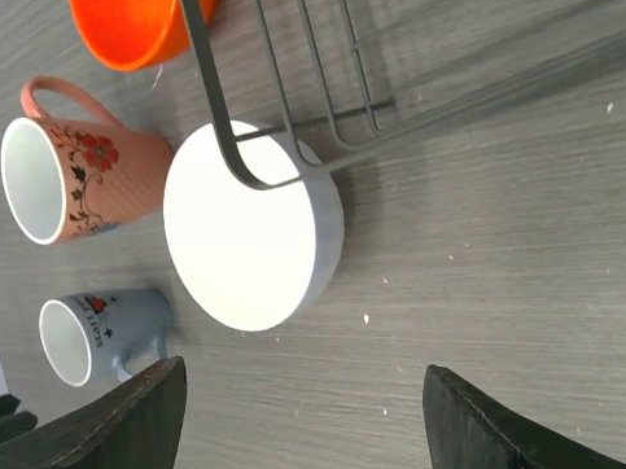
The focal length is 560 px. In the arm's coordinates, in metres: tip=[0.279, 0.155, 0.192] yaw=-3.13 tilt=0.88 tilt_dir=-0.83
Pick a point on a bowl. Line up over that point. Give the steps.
Bowl: pixel (131, 27)
Spot straight below the gripper: (528, 270)
Gap right in the image ≈ -0.256 m
Gap up in the image ≈ 0.137 m
Image right, in the arm's axes = (cos(yaw), sin(yaw)) = (cos(-3.13), sin(-3.13)) = (-1.000, -0.012)
Image up, in the arm's axes = (-sin(yaw), cos(yaw)) = (0.012, -1.000)
Move = gap right × image right + gap up × image up = -0.256 × (-1.000, -0.012) + 0.137 × (0.012, -1.000) = (0.258, -0.134) m
New position = tip + move = (0.279, 0.155) + (0.258, -0.134) = (0.537, 0.021) m
Distance to move = √(0.258² + (-0.134)²) = 0.291 m
Lined up already (within 0.02 m)? 0.291 ≥ 0.02, so no
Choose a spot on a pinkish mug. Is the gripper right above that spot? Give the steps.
Pinkish mug: pixel (81, 167)
Spot straight below the gripper: (528, 270)
Gap right in the image ≈ -0.247 m
Gap up in the image ≈ 0.048 m
Image right, in the arm's axes = (cos(yaw), sin(yaw)) = (cos(-3.13), sin(-3.13)) = (-1.000, -0.012)
Image up, in the arm's axes = (-sin(yaw), cos(yaw)) = (0.012, -1.000)
Move = gap right × image right + gap up × image up = -0.247 × (-1.000, -0.012) + 0.048 × (0.012, -1.000) = (0.248, -0.045) m
New position = tip + move = (0.279, 0.155) + (0.248, -0.045) = (0.527, 0.110) m
Distance to move = √(0.248² + (-0.045)²) = 0.252 m
Lined up (within 0.02 m)? 0.252 ≥ 0.02, so no
